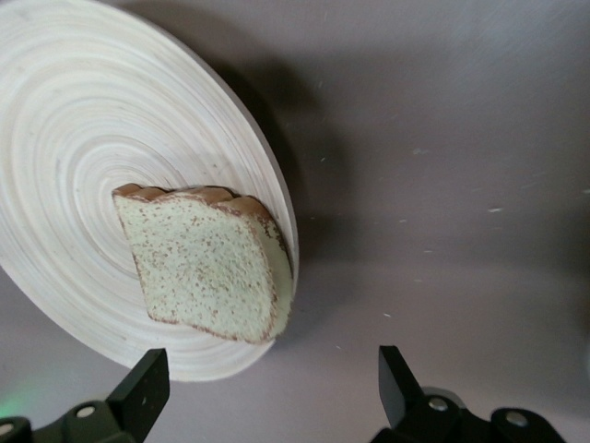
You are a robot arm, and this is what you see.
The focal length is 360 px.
Work out how far the gripper fingertips are from the slice.

Close to 103 mm.

If the end effector travels 160 mm straight along where it's pointed, does it stop short of the plate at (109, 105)? Return a boolean.

false

Is the plate leftward or rightward of the gripper?

I'm going with left.

